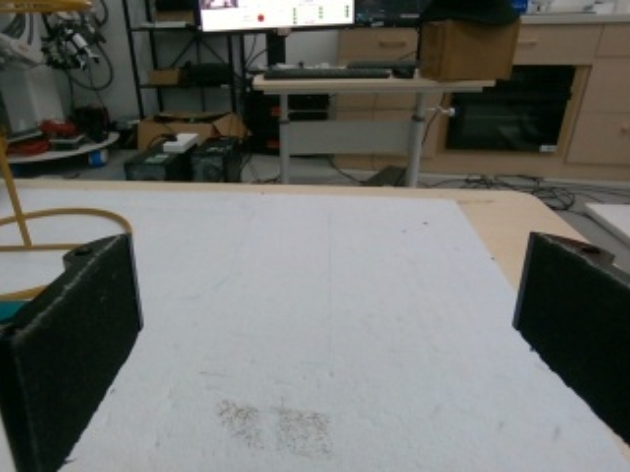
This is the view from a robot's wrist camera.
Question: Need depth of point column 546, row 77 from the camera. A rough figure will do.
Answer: 241 cm from the camera.

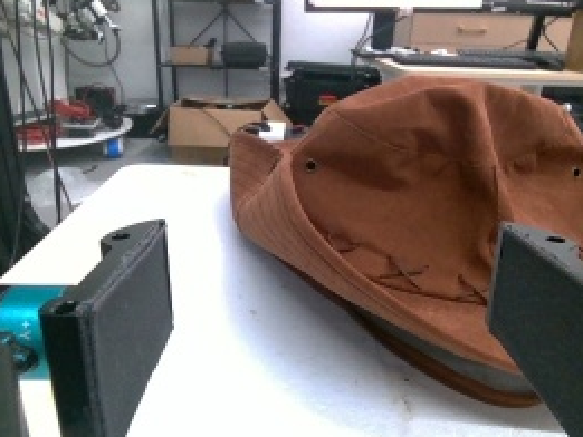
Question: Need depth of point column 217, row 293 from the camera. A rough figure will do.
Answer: 27 cm from the camera.

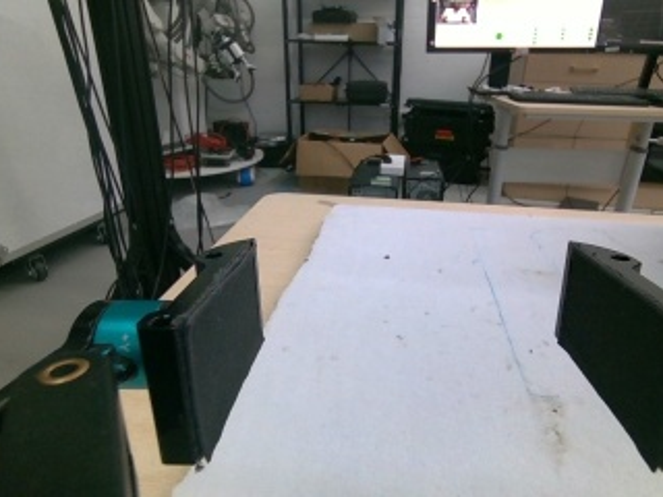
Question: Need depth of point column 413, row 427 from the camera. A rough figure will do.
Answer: 19 cm from the camera.

